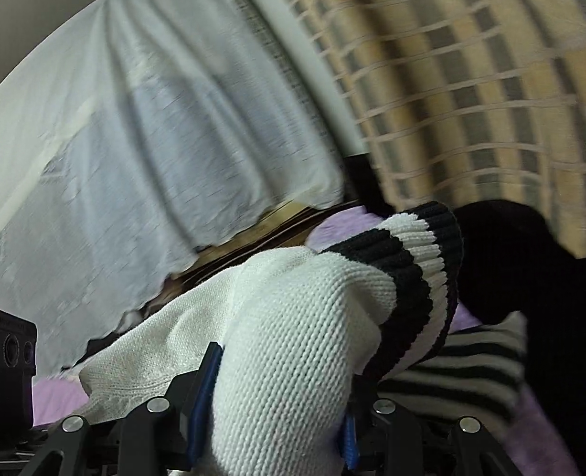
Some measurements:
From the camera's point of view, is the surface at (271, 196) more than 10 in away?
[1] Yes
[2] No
1
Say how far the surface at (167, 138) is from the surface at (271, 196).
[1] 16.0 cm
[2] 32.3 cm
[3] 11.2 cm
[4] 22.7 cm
2
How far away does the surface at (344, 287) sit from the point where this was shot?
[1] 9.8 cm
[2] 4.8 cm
1
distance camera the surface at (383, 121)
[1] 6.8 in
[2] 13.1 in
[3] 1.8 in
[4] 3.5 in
2
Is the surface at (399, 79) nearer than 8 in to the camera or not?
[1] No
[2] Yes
1
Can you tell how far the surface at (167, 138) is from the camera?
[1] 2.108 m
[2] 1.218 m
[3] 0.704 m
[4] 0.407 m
3
